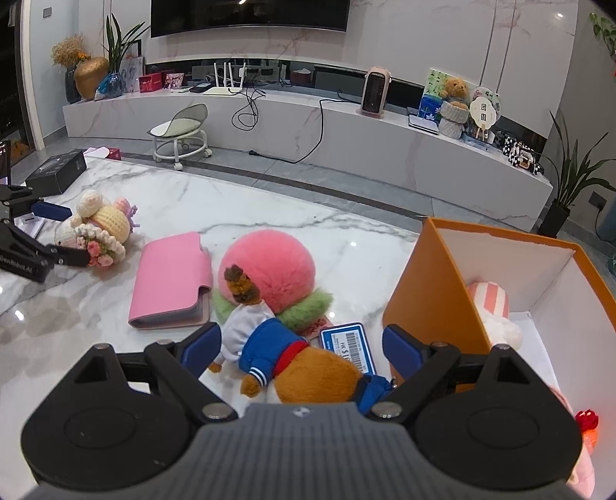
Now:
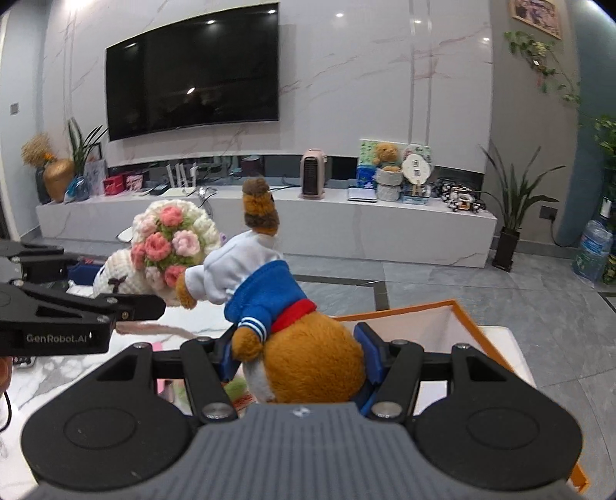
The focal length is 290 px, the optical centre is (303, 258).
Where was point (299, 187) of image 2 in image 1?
[357, 103]
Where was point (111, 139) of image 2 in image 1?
[152, 35]
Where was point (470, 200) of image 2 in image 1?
[531, 160]
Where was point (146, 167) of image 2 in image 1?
[189, 64]
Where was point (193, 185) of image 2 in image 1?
[240, 85]
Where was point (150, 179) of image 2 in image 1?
[192, 77]
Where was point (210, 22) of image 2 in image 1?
out of view
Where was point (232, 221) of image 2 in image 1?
[279, 126]
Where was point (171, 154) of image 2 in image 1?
[218, 53]
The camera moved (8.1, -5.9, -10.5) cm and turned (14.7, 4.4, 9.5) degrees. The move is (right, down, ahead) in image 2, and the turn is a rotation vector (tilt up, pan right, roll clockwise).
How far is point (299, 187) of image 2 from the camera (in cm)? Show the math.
Same point in image 1: (357, 103)
Lens distortion: too large to triangulate
Estimated depth ≈ 158.8 cm
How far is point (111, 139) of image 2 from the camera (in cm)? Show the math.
Same point in image 1: (152, 35)
Lens distortion: too large to triangulate
Estimated depth ≈ 152.7 cm
